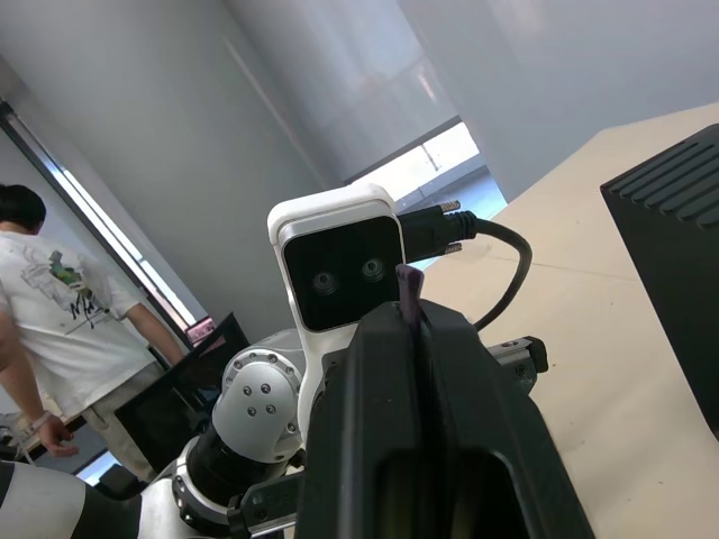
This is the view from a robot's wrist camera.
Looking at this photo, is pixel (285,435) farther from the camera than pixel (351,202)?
Yes

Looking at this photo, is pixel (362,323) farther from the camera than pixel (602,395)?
No

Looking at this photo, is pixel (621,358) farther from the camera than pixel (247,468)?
Yes

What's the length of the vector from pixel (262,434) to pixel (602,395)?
9 inches

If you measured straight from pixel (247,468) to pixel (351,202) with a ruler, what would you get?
7 inches

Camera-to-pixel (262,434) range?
9 inches

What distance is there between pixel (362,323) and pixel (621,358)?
13 inches

